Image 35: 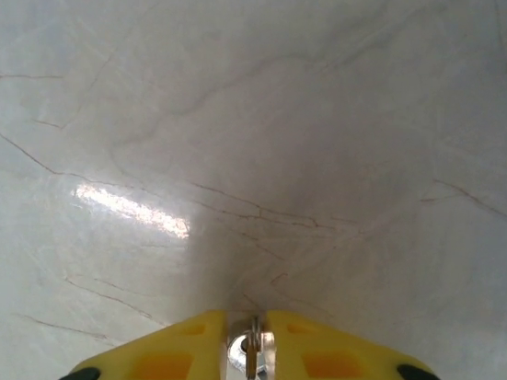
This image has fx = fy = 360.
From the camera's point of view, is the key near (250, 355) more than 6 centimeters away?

Yes.

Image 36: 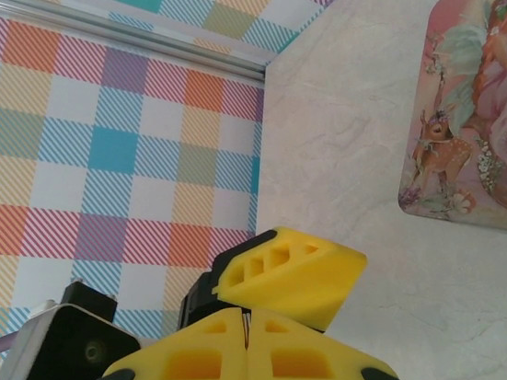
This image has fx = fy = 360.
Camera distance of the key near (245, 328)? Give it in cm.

About 7.8 centimeters.

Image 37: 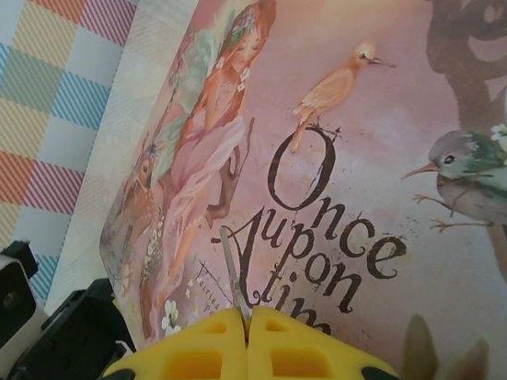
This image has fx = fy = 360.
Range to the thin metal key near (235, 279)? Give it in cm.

About 12.2 centimeters.

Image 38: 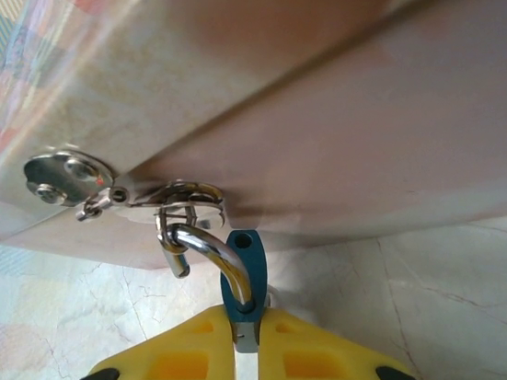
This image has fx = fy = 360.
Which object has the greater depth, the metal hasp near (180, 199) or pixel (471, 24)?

The metal hasp near (180, 199).

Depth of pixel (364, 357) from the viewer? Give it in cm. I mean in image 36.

About 6.6 centimeters.

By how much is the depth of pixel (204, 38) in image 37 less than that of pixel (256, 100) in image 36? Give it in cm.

68.7 centimeters.

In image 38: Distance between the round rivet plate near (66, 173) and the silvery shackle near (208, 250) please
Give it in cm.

About 3.2 centimeters.

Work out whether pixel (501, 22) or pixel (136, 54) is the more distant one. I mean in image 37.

Pixel (136, 54).

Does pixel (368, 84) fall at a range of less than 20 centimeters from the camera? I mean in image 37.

Yes.

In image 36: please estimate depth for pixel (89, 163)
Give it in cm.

About 68.5 centimeters.

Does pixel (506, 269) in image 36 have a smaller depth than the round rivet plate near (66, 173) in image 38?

No.

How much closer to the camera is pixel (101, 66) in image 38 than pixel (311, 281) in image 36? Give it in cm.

9.9 centimeters.

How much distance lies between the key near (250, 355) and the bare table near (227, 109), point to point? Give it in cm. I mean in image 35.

About 6.2 centimeters.

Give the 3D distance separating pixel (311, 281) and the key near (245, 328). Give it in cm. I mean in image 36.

About 6.9 centimeters.

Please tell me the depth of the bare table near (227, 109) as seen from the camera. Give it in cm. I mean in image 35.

About 7.9 centimeters.

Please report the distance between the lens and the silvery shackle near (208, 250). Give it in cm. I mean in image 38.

About 7.8 centimeters.

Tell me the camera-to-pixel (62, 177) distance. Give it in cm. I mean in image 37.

About 67.7 centimeters.

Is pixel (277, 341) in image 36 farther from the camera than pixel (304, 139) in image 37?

No.

